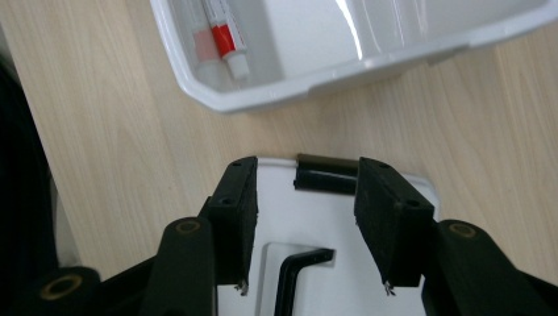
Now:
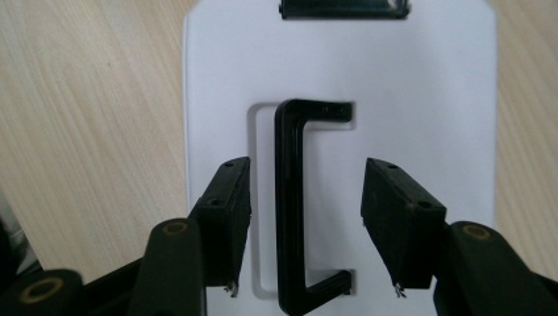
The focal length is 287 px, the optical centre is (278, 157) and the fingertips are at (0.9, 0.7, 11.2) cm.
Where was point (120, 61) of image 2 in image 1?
[177, 186]
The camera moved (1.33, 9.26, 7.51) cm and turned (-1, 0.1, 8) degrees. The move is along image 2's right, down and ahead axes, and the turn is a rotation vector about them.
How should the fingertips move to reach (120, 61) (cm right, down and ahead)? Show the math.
Same point in image 1: (177, 186)
Lens distortion: small
Without the rotation = (177, 186) rotated by (1, -0.1, -8) degrees = (181, 195)
Parallax in y = 195 - 61 = 134 px
Pixels from centre = 195 - 157 = 38 px
Depth = (focal length · move down - pixels from centre · move ahead) / parallax = (287 · 9.26 - 38 · 7.51) / 134 = (2657.62 - 285.38) / 134 = 2372.24 / 134 = 17.7 cm
Right of the camera = (x - centre x) · depth / focal length = (120 - 278) · 17.7 / 287 = -9.7 cm
Down from the camera = (y - centre y) · depth / focal length = (61 - 157) · 17.7 / 287 = -5.9 cm
Offset = (right, down, depth) - fingertips = (-9.7, -5.9, 17.7) - (0.9, 0.7, 11.2) = (-10.6, -6.6, 6.5) cm
Is that point where the fingertips would close? no
